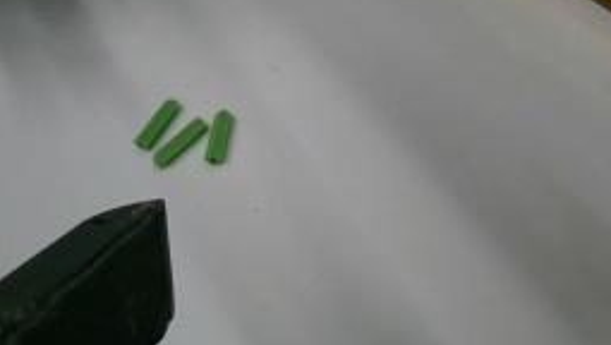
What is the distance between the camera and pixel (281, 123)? 0.222 m.
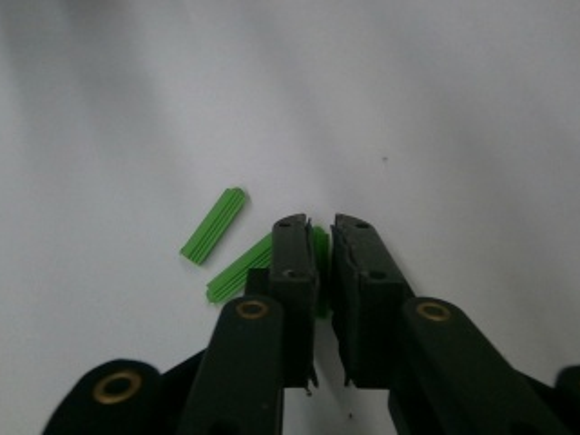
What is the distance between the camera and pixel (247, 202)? 0.120 m.
